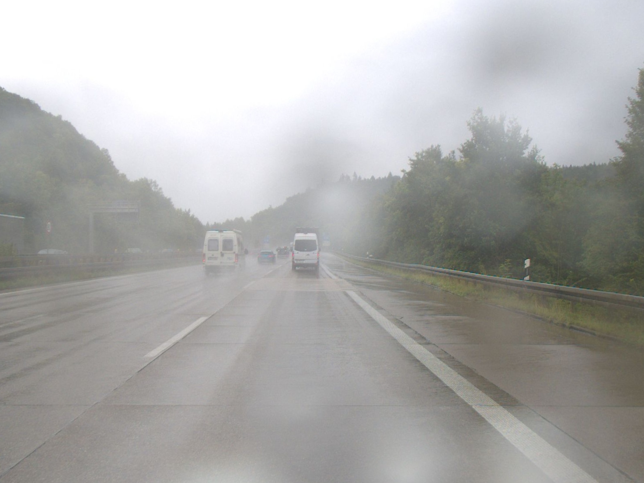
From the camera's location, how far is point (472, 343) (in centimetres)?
1146

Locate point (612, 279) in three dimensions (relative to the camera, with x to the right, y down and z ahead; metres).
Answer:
(9.82, 1.22, 23.93)

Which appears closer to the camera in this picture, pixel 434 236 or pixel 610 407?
pixel 610 407

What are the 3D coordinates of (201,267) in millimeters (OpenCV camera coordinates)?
(-6353, 1323, 37326)

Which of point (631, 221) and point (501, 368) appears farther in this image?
point (631, 221)

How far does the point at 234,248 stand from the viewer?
3762 cm

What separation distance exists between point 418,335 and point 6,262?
65.4 ft

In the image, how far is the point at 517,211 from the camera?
41.2 metres

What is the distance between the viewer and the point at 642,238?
19574 mm

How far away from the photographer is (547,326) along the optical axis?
51.5 feet

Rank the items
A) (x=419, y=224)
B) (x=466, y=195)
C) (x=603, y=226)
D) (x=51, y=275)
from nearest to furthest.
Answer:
1. (x=603, y=226)
2. (x=51, y=275)
3. (x=466, y=195)
4. (x=419, y=224)

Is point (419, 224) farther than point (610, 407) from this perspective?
Yes

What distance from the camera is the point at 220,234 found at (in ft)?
124

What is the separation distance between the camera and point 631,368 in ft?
30.3

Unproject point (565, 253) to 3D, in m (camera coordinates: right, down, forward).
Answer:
(16.63, 0.80, 48.14)

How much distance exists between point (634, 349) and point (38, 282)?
23262 mm

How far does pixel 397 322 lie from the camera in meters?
14.8

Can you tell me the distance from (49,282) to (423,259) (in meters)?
32.5

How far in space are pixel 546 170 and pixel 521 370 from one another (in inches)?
1440

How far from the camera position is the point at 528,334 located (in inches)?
756

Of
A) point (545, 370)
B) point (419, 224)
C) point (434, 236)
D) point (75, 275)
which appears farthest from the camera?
point (419, 224)

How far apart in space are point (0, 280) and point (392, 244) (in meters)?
56.5

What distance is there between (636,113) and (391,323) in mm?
10263
